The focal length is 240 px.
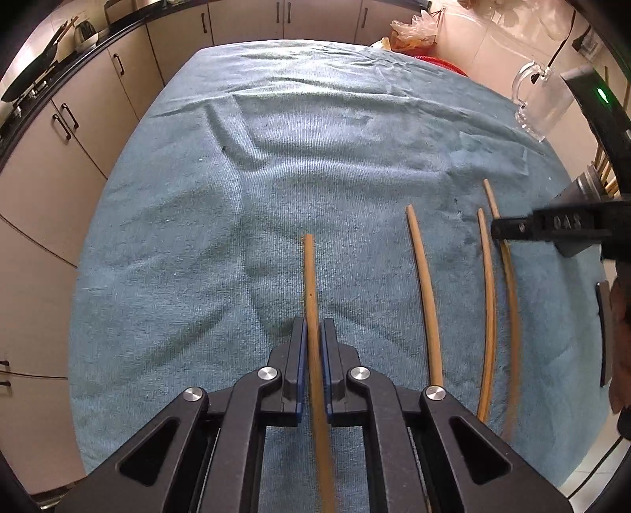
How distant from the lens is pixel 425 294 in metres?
0.137

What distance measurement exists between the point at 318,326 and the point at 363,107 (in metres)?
0.211

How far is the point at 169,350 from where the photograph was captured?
0.375 feet

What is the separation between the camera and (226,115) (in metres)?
0.183

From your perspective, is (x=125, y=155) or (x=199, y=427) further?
(x=125, y=155)

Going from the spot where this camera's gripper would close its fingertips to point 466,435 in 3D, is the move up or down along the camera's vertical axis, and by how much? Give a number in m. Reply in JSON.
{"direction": "down", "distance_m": 0.017}

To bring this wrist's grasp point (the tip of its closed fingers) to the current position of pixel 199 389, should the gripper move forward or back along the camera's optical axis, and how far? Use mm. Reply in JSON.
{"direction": "back", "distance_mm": 62}

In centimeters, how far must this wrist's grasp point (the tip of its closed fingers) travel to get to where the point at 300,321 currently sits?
1.5

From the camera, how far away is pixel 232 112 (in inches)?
7.28

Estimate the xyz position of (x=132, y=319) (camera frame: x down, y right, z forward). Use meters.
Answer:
(0.035, -0.111, 0.116)

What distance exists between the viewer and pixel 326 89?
0.210 meters

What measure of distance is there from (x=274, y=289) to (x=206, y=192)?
0.084m

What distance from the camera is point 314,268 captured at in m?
0.140

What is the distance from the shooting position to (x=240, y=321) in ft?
0.412

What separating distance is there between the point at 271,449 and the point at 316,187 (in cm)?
16.5

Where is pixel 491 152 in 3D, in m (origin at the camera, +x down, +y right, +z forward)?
(-0.131, 0.212, 0.207)

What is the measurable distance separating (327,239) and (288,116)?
126 millimetres

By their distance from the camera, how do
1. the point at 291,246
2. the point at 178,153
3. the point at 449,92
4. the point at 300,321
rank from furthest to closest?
the point at 449,92, the point at 178,153, the point at 291,246, the point at 300,321

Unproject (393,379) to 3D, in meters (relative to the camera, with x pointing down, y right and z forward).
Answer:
(0.065, 0.045, 0.120)

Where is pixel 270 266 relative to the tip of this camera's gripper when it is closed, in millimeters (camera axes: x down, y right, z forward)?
(-33, -24, 7)

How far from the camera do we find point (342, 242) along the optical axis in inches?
5.80

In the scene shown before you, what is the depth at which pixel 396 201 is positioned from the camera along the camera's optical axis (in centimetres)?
16.3

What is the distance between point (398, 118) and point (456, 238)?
137mm

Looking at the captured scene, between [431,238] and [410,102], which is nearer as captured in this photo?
[431,238]

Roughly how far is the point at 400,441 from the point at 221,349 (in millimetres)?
102

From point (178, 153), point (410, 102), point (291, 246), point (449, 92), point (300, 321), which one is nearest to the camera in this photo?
point (300, 321)
